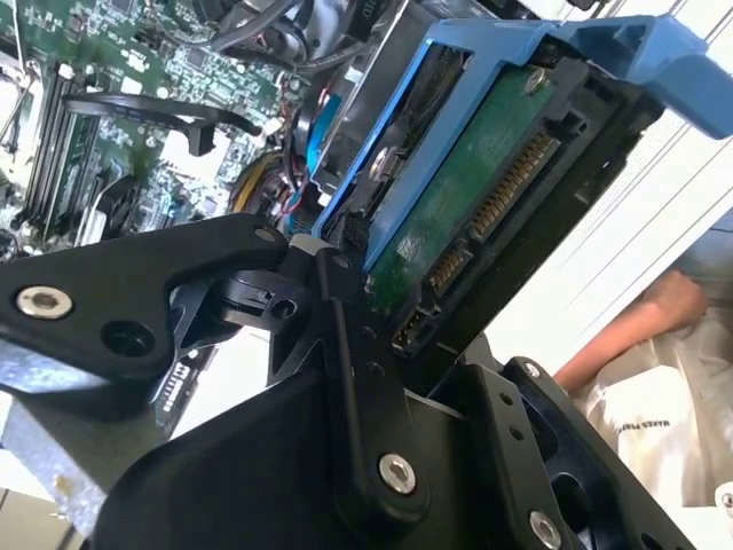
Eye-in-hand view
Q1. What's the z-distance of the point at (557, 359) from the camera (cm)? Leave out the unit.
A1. 51.4

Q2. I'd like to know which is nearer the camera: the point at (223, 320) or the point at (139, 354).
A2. point at (139, 354)

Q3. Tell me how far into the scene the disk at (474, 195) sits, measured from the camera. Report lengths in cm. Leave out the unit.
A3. 10.0

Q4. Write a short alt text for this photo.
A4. Gripper holding drive in blue caddy

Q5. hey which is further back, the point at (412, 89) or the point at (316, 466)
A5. point at (412, 89)

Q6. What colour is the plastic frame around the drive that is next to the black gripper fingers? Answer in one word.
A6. Blue

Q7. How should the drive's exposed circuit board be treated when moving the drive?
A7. Hold the drive by its frame or edges and avoid touching the board or the connector pins.

